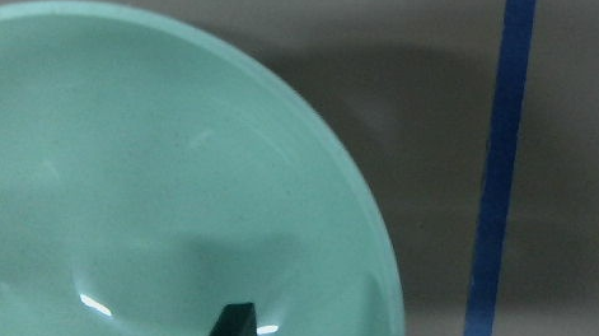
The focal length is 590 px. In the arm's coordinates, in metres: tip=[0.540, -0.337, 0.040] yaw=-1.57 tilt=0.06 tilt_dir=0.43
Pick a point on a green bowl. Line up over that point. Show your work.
Green bowl: pixel (168, 201)
Spot straight below the gripper: (427, 263)
Offset right in the image ≈ -0.085 m
Offset up in the image ≈ 0.025 m
Image right, in the arm's axes = (cos(yaw), sin(yaw)) = (cos(-1.57), sin(-1.57)) = (0.001, -1.000)
Image up, in the arm's axes = (-sin(yaw), cos(yaw)) = (1.000, 0.001)
Move = offset right × image right + offset up × image up = -0.085 × (0.001, -1.000) + 0.025 × (1.000, 0.001) = (0.025, 0.085) m
Goal = tip + move = (0.540, -0.337) + (0.025, 0.085) = (0.565, -0.252) m
Length of the move = √(0.025² + 0.085²) = 0.089 m
Lined up to begin with (within 0.02 m)? 0.089 ≥ 0.02, so no
